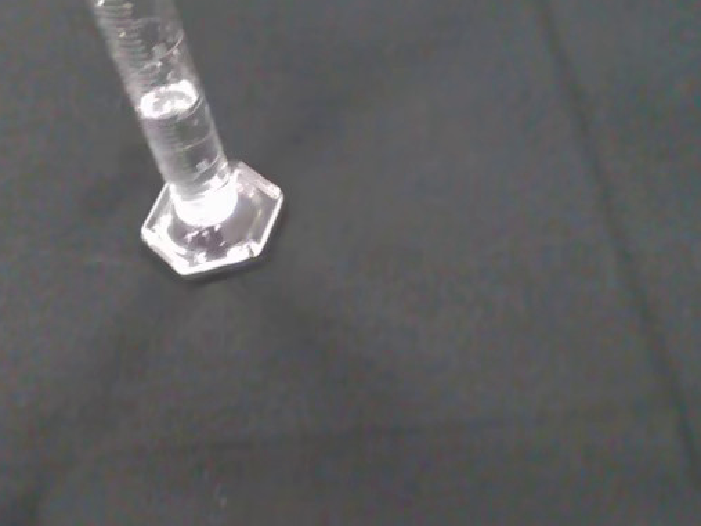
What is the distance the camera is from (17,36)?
1.545ft

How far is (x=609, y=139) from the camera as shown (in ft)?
1.215

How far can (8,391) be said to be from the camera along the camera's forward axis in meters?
0.328

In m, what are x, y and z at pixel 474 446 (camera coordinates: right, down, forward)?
(0.042, 0.063, 0.293)

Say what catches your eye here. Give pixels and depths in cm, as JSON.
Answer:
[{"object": "cylinder", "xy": [170, 130], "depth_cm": 31.1}]

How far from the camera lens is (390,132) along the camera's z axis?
1.277ft

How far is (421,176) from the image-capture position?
37.1 centimetres

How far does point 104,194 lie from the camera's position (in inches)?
15.26

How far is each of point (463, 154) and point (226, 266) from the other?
0.116 m

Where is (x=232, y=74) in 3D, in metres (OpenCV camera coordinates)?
(-0.060, -0.097, 0.429)

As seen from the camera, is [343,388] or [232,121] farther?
[232,121]

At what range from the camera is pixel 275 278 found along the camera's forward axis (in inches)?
13.61

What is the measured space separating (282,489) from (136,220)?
0.147 metres

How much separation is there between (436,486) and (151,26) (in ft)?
0.592

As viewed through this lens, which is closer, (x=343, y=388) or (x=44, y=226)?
(x=343, y=388)

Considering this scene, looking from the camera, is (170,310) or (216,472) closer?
(216,472)

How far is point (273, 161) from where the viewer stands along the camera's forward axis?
38.7 centimetres

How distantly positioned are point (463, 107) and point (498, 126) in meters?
0.020
